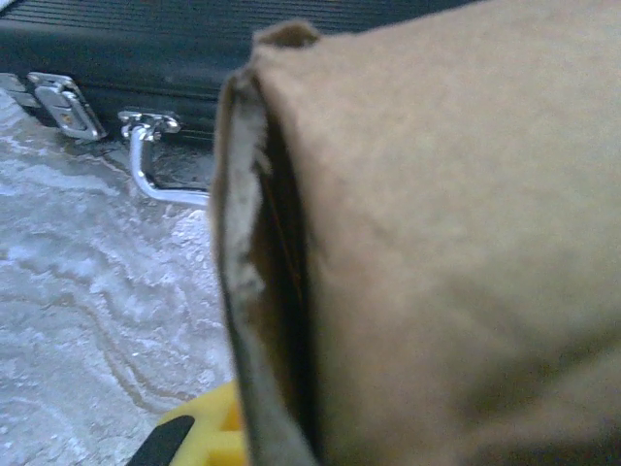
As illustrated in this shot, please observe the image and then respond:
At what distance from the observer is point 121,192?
215 millimetres

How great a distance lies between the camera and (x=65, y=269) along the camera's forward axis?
0.19 metres

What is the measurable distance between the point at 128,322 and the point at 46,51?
14.3 centimetres

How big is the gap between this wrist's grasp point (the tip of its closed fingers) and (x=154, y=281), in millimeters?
119

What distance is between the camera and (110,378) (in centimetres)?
15.7

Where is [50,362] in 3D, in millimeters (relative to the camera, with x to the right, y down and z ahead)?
(-114, 56, 162)

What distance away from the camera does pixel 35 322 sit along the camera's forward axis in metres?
0.17

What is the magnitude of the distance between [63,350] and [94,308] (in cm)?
2.1

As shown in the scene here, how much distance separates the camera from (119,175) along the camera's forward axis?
22.2cm

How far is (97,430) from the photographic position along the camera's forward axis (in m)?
0.15

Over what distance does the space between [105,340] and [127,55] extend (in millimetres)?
133

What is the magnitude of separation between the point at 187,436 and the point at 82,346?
13.7cm

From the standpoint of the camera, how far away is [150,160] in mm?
205

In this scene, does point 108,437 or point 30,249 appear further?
point 30,249

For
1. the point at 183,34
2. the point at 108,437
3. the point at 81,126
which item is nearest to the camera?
the point at 108,437

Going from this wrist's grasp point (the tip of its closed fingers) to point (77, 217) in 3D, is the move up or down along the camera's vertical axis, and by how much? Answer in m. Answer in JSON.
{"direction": "up", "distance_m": 0.044}

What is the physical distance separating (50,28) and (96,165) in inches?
2.88

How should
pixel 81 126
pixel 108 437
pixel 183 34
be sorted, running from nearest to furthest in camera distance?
pixel 108 437 < pixel 183 34 < pixel 81 126

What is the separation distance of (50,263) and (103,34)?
118 millimetres

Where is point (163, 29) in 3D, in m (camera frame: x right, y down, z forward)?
(-0.075, -0.100, 0.185)

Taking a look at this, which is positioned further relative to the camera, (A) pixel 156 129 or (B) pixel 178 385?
(A) pixel 156 129

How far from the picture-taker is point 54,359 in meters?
0.16

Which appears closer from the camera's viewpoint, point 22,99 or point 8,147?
point 22,99

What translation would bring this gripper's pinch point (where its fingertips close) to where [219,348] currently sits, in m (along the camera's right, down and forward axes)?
(-0.042, 0.014, 0.068)

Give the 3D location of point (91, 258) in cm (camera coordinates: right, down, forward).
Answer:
(-11.3, 1.3, 19.1)

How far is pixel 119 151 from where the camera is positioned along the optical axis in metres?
0.23
